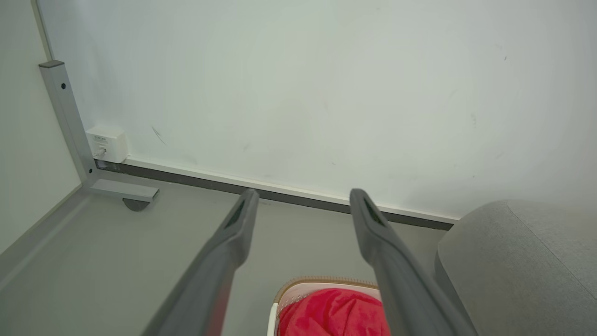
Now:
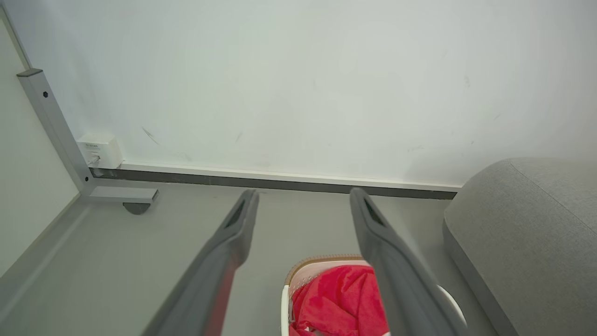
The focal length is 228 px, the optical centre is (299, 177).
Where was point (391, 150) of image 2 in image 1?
[392, 176]
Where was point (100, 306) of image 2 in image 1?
[88, 300]
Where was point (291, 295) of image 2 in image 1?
[278, 313]
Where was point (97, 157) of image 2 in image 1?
[103, 149]
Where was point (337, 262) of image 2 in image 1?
[328, 284]
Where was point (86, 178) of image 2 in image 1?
[90, 170]
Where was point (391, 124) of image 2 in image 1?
[394, 151]
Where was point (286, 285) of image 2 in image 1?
[275, 303]
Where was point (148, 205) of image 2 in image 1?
[147, 203]
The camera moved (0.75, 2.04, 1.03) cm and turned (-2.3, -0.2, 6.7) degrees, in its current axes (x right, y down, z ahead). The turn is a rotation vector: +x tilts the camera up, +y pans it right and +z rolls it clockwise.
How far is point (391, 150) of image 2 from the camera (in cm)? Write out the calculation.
Match in image 1: (392, 176)
Lens distortion: small
Without the rotation = (392, 176) rotated by (2.3, 0.2, -6.7) degrees = (392, 156)
Shift in y = 156 − 150 = 6 px, too small to triangulate
Estimated depth ≈ 75.9 cm
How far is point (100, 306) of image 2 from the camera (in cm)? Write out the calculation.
Match in image 1: (88, 300)
Lens distortion: too large to triangulate
Estimated depth ≈ 45.9 cm
